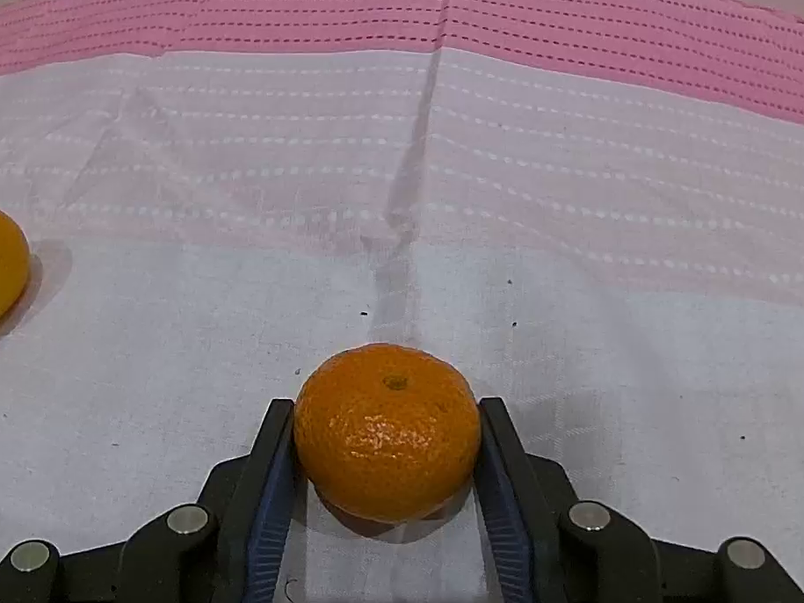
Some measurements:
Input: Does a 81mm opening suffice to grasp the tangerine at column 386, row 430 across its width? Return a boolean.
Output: True
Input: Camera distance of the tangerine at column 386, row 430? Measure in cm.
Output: About 9.5cm
